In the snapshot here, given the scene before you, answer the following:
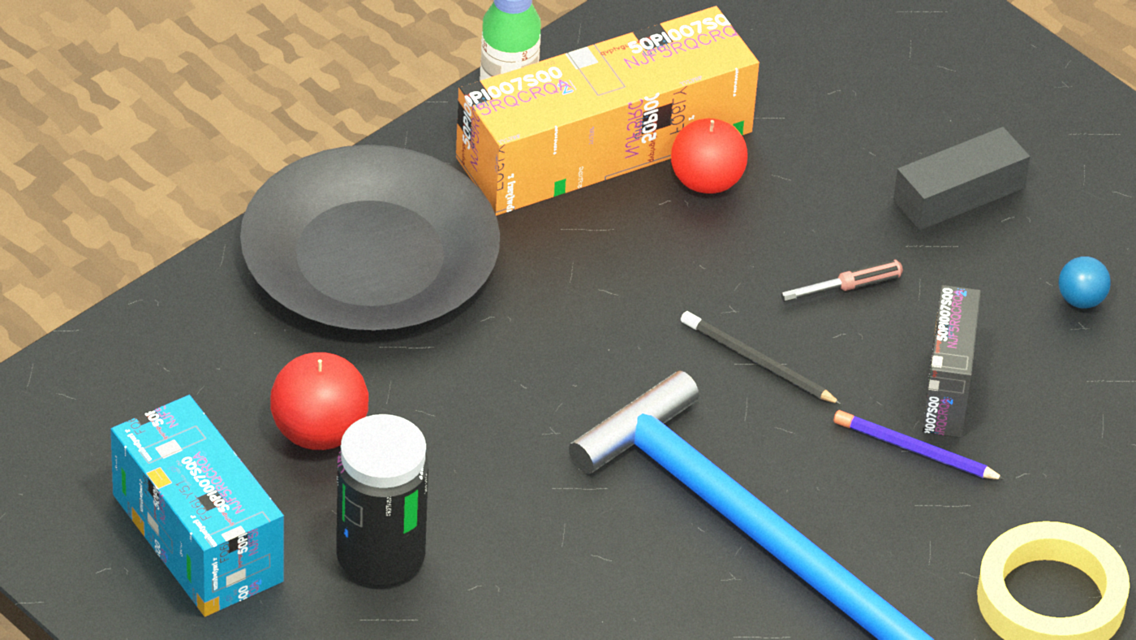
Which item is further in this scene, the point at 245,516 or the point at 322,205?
the point at 322,205

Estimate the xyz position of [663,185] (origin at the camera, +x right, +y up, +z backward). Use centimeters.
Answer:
(7.5, 10.6, -373.9)

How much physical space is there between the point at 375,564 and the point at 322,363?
0.559 feet

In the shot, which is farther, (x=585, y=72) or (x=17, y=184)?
(x=17, y=184)

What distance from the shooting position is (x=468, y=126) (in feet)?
12.140

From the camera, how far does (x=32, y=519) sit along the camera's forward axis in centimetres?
347.0

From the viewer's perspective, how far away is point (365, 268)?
365.6 centimetres

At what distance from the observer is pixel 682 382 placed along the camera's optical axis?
3.557m

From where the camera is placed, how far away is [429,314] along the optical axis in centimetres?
360.1

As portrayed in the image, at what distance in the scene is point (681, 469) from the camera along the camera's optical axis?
3507 mm

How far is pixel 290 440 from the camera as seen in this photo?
11.534ft

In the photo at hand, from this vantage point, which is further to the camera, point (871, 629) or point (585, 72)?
point (585, 72)

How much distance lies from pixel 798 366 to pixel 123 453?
532 mm

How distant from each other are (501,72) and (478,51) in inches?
50.52

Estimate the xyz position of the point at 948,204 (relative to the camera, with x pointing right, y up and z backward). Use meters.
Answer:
(0.298, 0.091, -3.714)

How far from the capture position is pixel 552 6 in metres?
5.083

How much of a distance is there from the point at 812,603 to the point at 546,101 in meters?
0.484

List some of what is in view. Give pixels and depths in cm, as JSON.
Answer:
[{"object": "box", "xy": [197, 505], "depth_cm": 338.8}, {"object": "hammer", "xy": [733, 501], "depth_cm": 348.2}]
